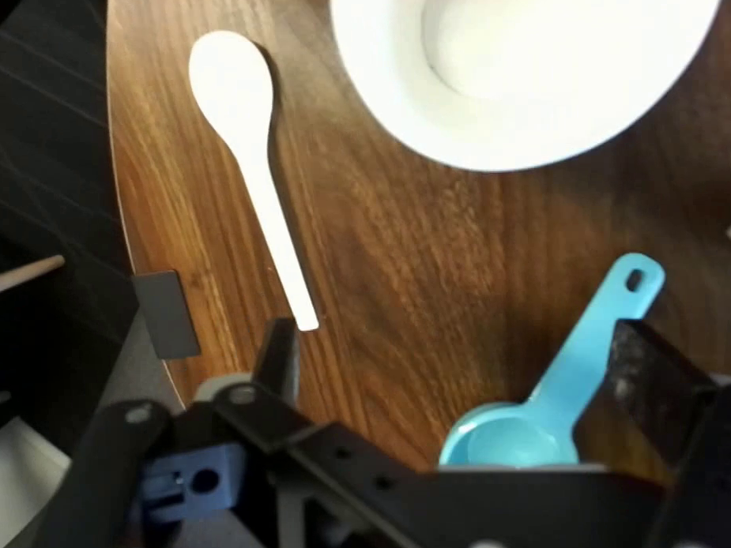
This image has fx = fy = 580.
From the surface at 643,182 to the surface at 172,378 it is two hundred fifty-eight millimetres.
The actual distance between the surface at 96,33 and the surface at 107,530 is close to one thousand five hundred sixteen millimetres.
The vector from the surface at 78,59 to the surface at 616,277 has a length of one thousand four hundred fifty-one millimetres.
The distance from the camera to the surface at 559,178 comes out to two hundred fifty-seven millimetres.
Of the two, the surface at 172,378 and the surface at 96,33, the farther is the surface at 96,33.
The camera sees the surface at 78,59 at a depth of one thousand three hundred sixty millimetres.
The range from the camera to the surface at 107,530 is seventy-nine millimetres.
